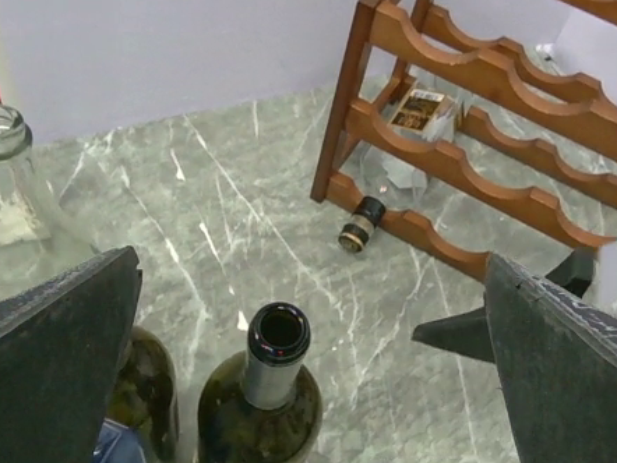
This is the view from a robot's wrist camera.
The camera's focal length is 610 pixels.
[request] How far forward must the end effector still travel before its fingertips draw level with the wine bottle at (141, 407)? In centimeters, please. A rough figure will do. Answer in JSON.
[reply] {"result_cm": 4}
[request] Should the hand be moved left or right to match up with the wine bottle at (141, 407)? Answer in JSON.
[reply] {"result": "left"}
